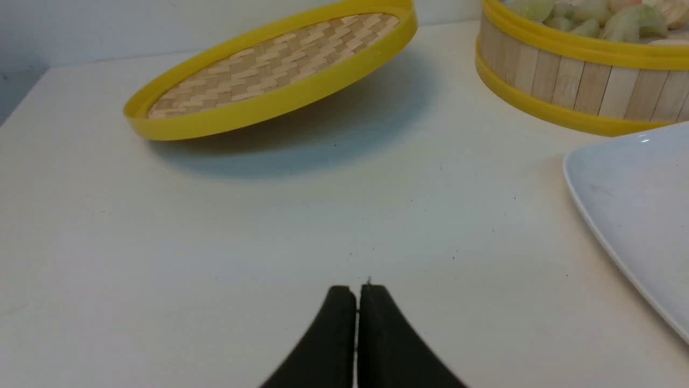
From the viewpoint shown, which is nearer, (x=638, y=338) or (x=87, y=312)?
(x=638, y=338)

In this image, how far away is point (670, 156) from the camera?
0.35m

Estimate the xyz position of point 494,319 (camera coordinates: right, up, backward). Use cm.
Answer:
(8.1, -6.5, -26.6)

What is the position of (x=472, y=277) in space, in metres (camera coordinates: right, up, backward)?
(0.074, -0.046, -0.289)

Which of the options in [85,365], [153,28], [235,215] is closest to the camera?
[85,365]

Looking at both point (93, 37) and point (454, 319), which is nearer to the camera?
point (454, 319)

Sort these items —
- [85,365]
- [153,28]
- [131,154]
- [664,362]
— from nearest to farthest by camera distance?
[664,362], [85,365], [131,154], [153,28]

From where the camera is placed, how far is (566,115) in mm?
386

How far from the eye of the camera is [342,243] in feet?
1.04

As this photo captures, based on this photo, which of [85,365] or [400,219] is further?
[400,219]

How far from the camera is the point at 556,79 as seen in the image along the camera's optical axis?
0.38 metres

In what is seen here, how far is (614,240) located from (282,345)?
20.7cm

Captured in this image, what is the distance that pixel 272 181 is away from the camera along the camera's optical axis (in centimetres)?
37.0

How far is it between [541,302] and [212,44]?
45.1 centimetres

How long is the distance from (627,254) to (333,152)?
21.7 centimetres

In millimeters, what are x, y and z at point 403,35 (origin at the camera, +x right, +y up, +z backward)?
(43, 124, -366)

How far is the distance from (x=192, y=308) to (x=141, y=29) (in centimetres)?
37.8

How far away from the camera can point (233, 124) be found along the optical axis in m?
0.32

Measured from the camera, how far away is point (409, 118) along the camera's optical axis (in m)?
0.42

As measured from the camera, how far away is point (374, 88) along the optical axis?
464 mm

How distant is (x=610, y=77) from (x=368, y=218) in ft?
0.66

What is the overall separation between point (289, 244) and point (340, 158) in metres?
0.10

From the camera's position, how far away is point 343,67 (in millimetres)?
322
